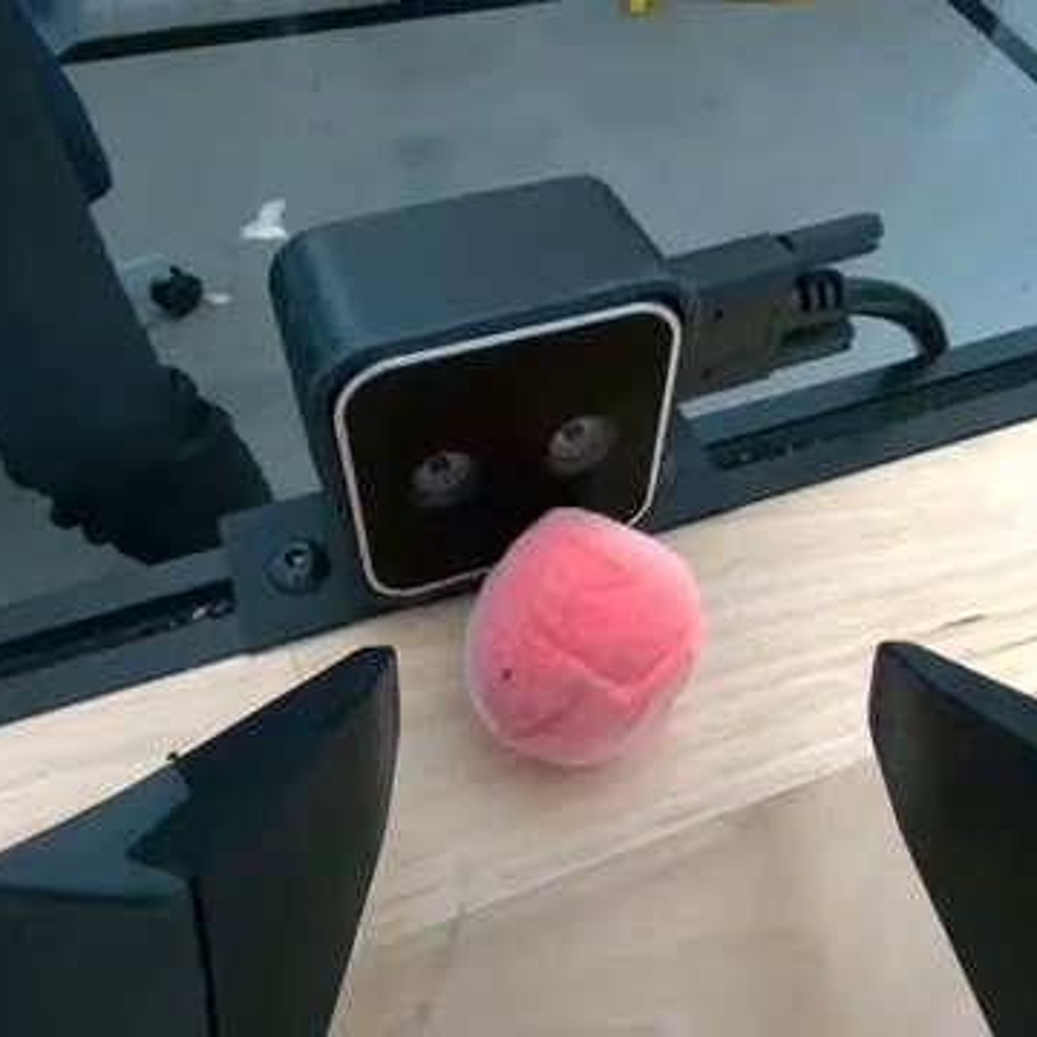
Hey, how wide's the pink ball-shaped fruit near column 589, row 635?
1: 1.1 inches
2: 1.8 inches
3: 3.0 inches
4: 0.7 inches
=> 1
